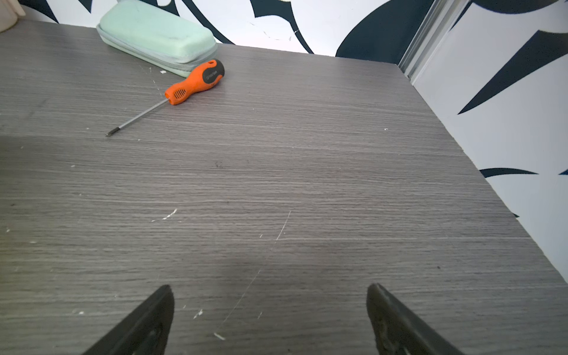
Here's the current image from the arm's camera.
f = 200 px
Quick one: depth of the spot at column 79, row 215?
15.5 centimetres
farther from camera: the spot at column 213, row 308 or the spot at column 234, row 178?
The spot at column 234, row 178
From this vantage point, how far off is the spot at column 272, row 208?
17.6 centimetres
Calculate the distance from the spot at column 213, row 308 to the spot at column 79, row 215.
12.7 centimetres
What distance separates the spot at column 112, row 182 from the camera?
17.4 centimetres
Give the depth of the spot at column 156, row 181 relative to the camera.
17.9 centimetres
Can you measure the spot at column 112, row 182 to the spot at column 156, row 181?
3.5 centimetres
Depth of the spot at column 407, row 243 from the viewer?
17.3 centimetres
